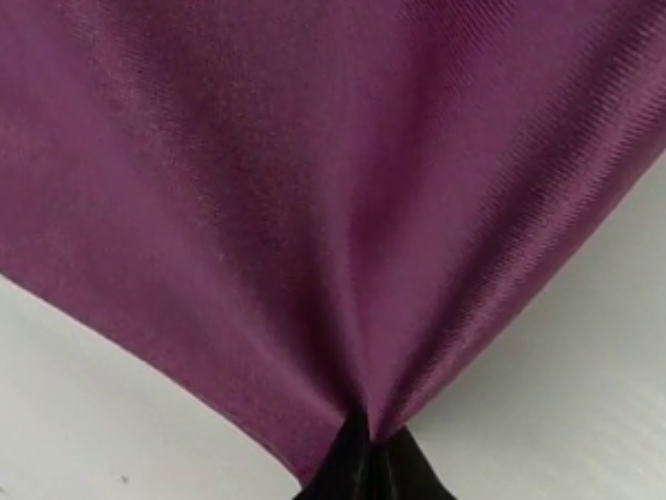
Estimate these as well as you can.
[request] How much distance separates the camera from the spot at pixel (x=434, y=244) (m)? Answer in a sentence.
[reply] The distance between the lens and the spot at pixel (x=434, y=244) is 0.119 m.
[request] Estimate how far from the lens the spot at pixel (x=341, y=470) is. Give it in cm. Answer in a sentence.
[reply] Measured from the camera, the spot at pixel (x=341, y=470) is 11.5 cm away.
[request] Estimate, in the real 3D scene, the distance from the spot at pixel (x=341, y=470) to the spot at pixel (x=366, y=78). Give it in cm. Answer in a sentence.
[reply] The straight-line distance between the spot at pixel (x=341, y=470) and the spot at pixel (x=366, y=78) is 5.2 cm.
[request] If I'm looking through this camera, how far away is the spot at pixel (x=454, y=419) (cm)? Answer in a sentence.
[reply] The distance from the camera to the spot at pixel (x=454, y=419) is 14.4 cm.
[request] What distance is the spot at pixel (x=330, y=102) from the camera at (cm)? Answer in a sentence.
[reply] Along the camera's viewing axis, the spot at pixel (x=330, y=102) is 11.9 cm out.
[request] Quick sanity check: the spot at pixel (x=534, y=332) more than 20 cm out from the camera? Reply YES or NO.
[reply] NO
